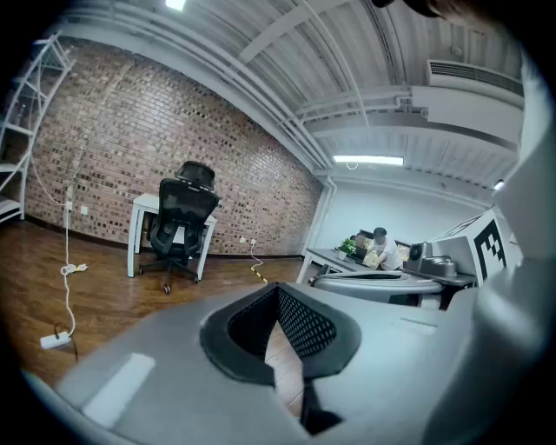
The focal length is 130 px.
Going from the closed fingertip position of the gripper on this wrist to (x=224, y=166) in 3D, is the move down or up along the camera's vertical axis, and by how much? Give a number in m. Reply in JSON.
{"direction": "up", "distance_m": 0.847}

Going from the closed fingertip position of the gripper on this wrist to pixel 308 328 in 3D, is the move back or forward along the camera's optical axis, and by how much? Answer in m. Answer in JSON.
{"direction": "back", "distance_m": 0.041}

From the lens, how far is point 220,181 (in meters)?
1.754

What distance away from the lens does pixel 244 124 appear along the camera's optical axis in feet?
5.670

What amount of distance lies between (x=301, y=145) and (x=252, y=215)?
1.715 metres

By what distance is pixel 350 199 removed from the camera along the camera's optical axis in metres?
3.147

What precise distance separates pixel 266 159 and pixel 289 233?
1818 millimetres

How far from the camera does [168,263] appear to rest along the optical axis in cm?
115.5

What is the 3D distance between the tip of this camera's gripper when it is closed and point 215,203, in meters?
1.198

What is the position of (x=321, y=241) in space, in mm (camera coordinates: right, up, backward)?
(1176, -537, -3413)

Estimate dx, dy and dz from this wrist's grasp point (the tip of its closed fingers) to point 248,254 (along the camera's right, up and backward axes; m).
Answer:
(-0.576, -0.584, -2.347)

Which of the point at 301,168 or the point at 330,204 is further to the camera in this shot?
the point at 330,204

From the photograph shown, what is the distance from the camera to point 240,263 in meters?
2.176

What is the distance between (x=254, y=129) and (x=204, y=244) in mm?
1893

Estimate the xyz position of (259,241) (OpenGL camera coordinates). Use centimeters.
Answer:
(-36.3, -39.9, -259.0)

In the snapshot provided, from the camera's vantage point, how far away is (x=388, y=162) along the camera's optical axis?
1605mm

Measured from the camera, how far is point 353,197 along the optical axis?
3.115 meters

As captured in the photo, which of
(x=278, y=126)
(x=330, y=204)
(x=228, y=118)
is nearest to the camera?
(x=228, y=118)

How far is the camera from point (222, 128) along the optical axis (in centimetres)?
153.6

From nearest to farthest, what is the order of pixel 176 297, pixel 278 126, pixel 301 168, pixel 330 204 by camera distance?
1. pixel 176 297
2. pixel 278 126
3. pixel 301 168
4. pixel 330 204

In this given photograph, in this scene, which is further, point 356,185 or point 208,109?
point 356,185

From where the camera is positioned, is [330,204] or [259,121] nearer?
[259,121]

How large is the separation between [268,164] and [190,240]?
70.55 inches

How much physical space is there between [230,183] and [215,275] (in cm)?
132.8

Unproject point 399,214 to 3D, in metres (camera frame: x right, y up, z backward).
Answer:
(2.816, 0.164, -2.387)

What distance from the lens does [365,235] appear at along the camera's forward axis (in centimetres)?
279.2

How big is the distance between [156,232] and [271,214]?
1.992 m
